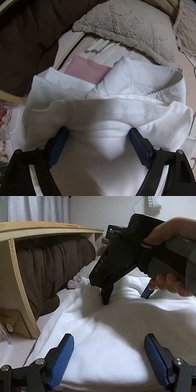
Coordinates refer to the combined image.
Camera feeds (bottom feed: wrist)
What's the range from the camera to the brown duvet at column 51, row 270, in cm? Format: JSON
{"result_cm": 41.4}
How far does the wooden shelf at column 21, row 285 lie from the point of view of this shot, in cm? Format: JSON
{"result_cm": 25.2}
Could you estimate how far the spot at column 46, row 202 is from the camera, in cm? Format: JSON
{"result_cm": 69.3}
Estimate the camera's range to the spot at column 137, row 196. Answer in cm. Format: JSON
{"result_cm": 88.0}
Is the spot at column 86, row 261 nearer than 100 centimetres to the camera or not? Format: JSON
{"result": true}
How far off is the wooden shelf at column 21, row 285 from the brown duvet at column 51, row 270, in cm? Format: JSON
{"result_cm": 17.3}
